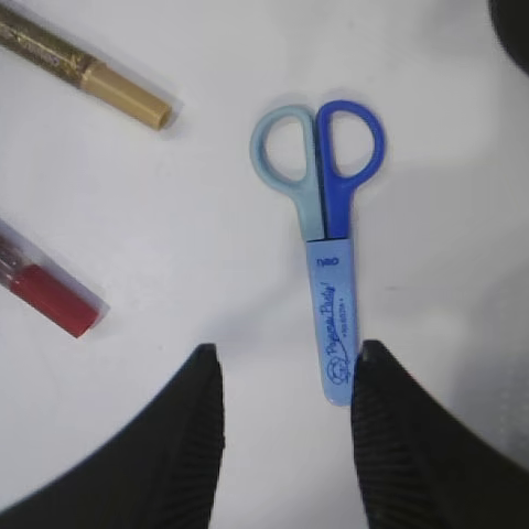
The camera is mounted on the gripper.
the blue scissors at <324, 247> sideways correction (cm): right by 1.7
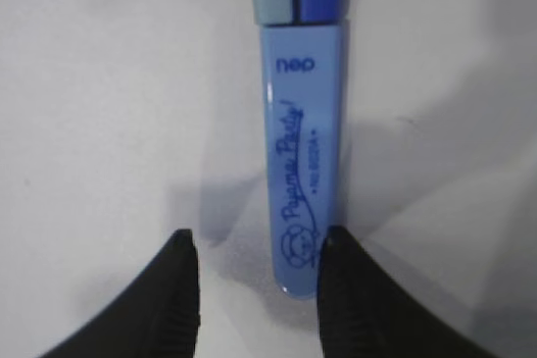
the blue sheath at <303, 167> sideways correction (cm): right by 1.1
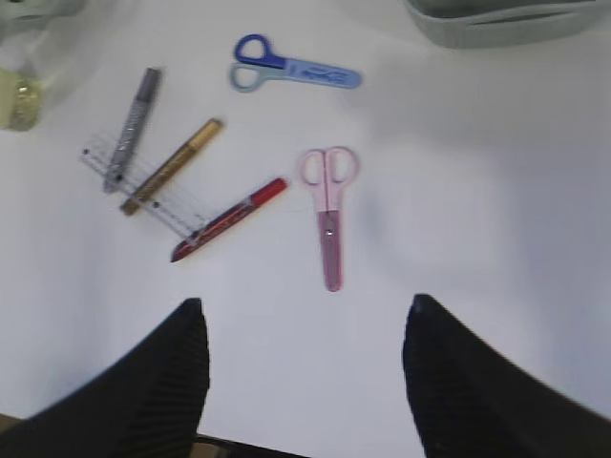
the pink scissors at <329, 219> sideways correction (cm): right by 2.8
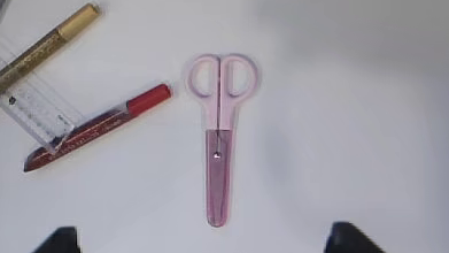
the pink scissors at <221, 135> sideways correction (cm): right by 2.0
